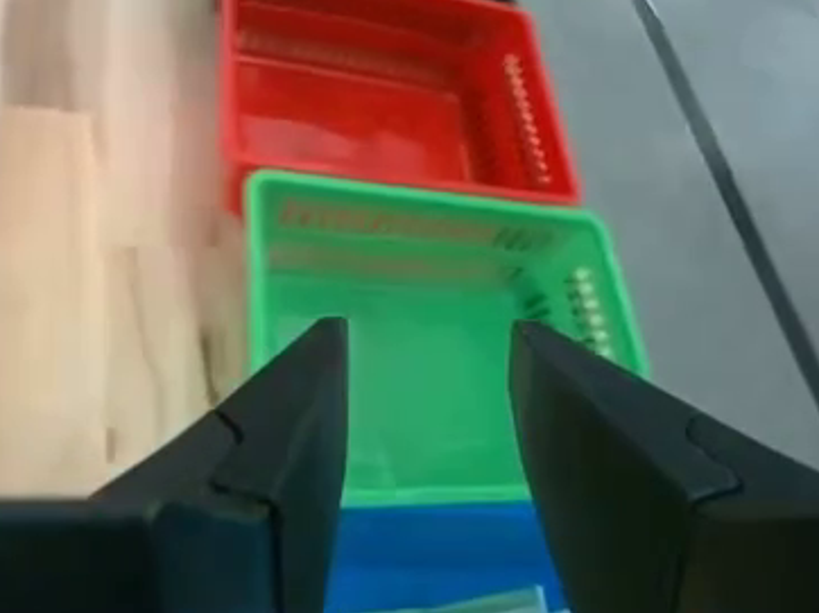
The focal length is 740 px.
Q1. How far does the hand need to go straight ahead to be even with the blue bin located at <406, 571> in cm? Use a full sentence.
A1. Moving straight along its axis, the tool tip reaches the level of the blue bin located at <406, 571> after 10.6 centimetres.

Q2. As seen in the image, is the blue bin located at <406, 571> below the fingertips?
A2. Yes.

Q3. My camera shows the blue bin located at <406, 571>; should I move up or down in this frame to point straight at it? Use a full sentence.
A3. The gripper, to aim squarely at the blue bin located at <406, 571>, must move in the image down.

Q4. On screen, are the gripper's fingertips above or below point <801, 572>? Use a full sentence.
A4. In the picture, the gripper's fingertips are above point <801, 572>.

